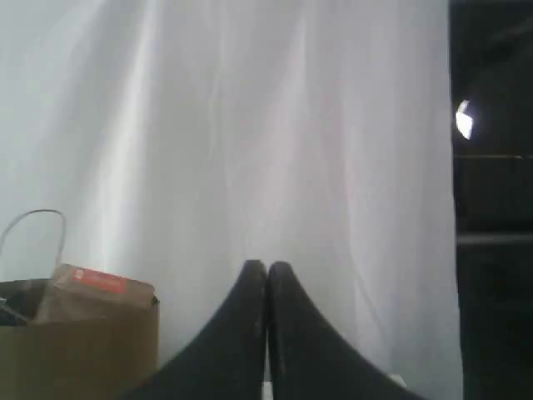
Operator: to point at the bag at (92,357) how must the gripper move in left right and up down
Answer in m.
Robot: 0.161 metres to the left and 0.219 metres down
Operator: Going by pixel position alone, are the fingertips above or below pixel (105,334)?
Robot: above
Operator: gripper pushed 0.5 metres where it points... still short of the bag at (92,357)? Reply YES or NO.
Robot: NO
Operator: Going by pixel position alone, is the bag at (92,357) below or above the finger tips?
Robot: below
